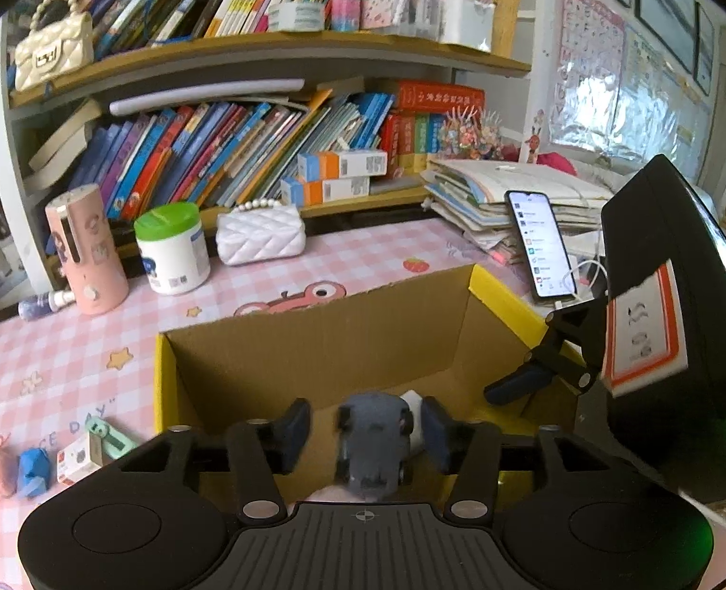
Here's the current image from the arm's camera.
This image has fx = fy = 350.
> Can you tell how far the point at [503, 308] is from the camera in centimeters? Digits only.
25.2
> Compute the norm of the vector from the point at [503, 308] to the point at [247, 93]. [centimeters] Digits only.
49.2
> Judging from the image, how far is the point at [570, 240] from the point at [519, 390] in centimeters? Digits only.
38.2
> In this picture, how far from the camera is the point at [519, 390] in centimeters? Digits only.
20.1
